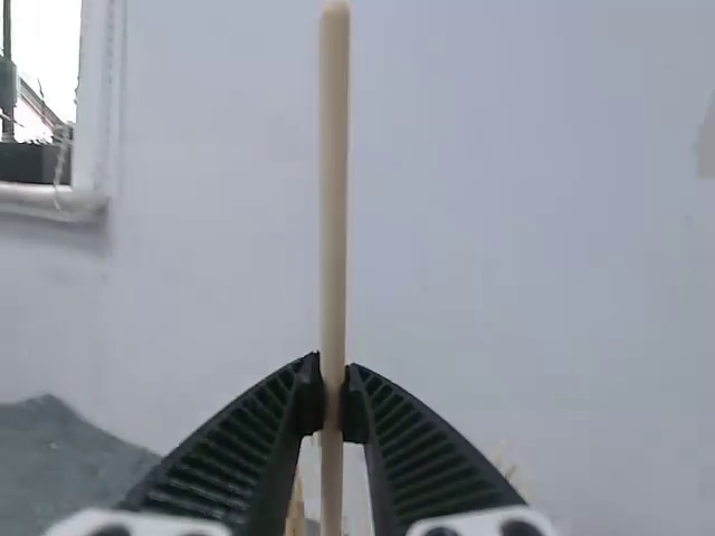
(1) Which of the two, the spot at pixel <655, 490> or the spot at pixel <215, 356>, is further from the camera?
Solution: The spot at pixel <215, 356>.
(2) Tell which is farther away: the spot at pixel <427, 111> or the spot at pixel <159, 103>.
Solution: The spot at pixel <159, 103>, I'd say.
(3) Camera distance of the spot at pixel <600, 200>?
Solution: About 33.8 cm.
